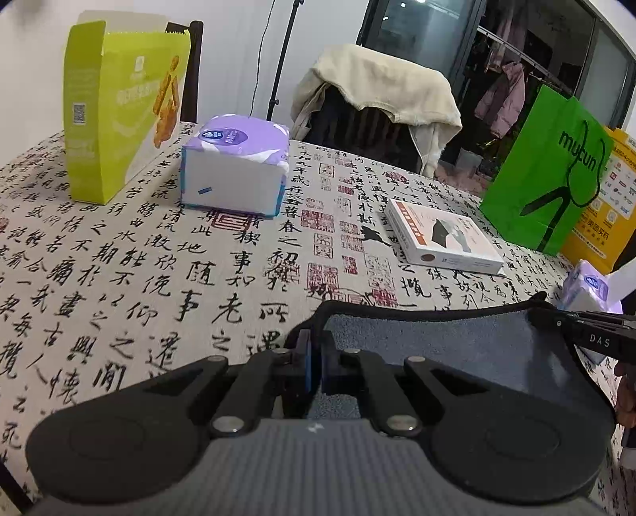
| the table at column 119, row 278 z distance from camera | 7.3 inches. |
| the flat box at column 441, row 238 depth | 11.9 inches. |
| the spot at pixel column 322, row 38-the spot at pixel column 460, row 181 closer to camera | The spot at pixel column 322, row 38. |
| 3D distance between the flat box at column 441, row 238 and the table at column 119, row 278 | 12.1 inches. |
| depth at the spot at pixel column 421, row 27 | 51.6 inches. |
| distance between the spot at pixel column 187, row 294 and the spot at pixel column 63, row 235 | 5.8 inches. |
| the spot at pixel column 268, row 101 / the spot at pixel column 460, row 181 distance | 91.6 inches. |
| lens-to-spot at pixel column 153, row 145 distance | 12.4 inches. |
